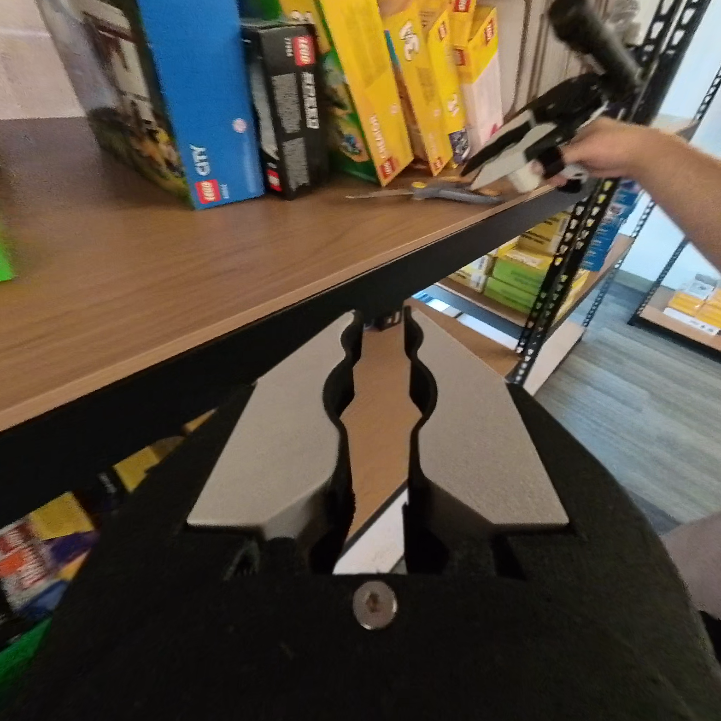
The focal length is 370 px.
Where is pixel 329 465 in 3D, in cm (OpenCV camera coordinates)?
(-0.6, 2.0, 7.6)

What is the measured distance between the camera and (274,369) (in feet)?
0.337

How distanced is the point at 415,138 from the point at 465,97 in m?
0.100

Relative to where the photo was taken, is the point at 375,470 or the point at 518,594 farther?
the point at 375,470

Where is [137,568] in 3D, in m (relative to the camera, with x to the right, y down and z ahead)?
(-0.034, 0.032, 0.062)

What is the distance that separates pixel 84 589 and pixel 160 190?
0.424 meters

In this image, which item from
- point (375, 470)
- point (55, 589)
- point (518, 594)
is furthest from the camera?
point (375, 470)

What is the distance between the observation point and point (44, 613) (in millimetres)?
480

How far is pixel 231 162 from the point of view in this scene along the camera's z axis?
354 mm

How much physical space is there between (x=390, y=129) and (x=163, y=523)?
0.456m

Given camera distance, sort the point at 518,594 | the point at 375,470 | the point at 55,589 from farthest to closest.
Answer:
the point at 375,470 > the point at 55,589 > the point at 518,594

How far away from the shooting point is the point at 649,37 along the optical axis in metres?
0.570

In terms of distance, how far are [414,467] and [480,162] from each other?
18.37 inches

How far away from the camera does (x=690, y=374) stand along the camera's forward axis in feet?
6.643

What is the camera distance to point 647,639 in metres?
0.049

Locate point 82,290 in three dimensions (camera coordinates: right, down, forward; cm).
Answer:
(-17.4, -4.6, 24.7)

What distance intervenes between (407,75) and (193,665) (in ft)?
1.594

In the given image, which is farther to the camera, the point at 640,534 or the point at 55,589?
the point at 55,589

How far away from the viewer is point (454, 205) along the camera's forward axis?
42.0cm

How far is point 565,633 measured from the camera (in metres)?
0.047

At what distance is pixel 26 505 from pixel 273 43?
1.190ft

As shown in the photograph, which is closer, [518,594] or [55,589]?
[518,594]

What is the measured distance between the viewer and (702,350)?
7.222ft
